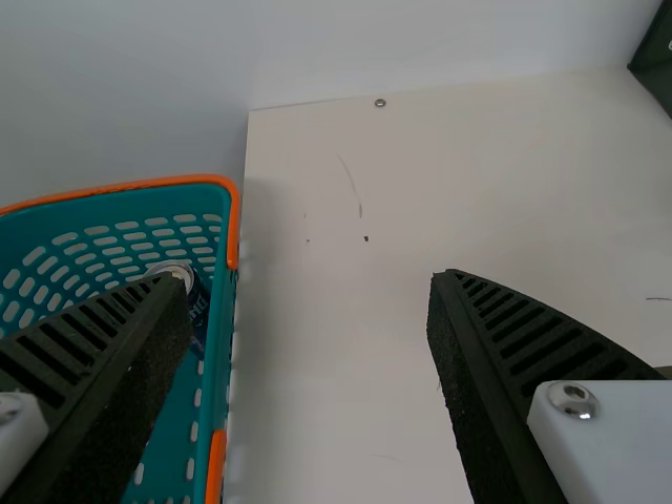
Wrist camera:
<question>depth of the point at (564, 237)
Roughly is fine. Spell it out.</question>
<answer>Thirty-eight centimetres.</answer>
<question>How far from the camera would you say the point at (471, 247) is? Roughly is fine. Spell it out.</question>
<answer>Thirty-nine centimetres.</answer>
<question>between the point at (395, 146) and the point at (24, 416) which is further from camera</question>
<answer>The point at (395, 146).</answer>
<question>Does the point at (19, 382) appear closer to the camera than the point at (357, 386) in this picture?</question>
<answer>Yes.</answer>
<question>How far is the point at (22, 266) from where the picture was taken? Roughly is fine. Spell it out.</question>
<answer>Forty-three centimetres.</answer>
